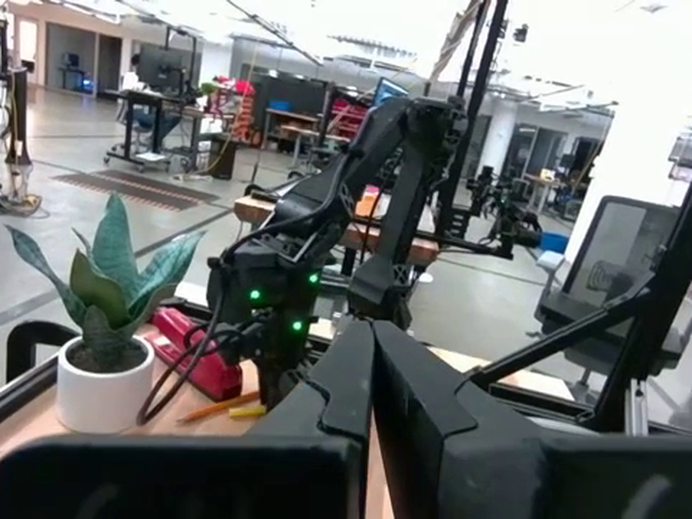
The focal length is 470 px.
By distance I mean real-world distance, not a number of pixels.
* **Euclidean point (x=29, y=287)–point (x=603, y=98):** 4.879 m
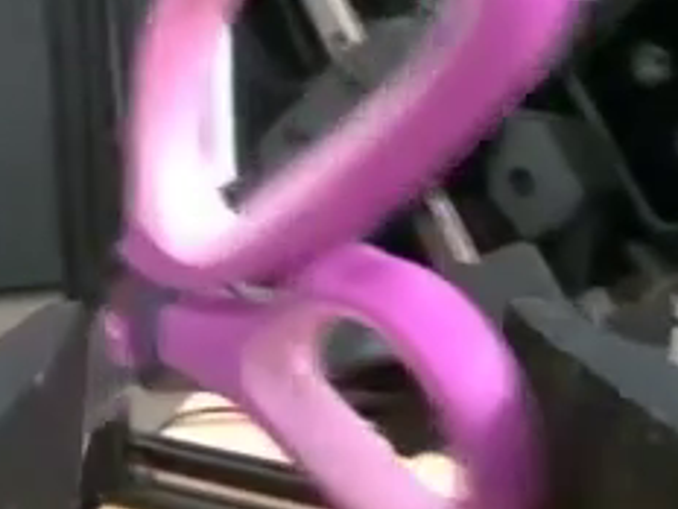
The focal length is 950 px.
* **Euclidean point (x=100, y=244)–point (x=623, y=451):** 0.587 m
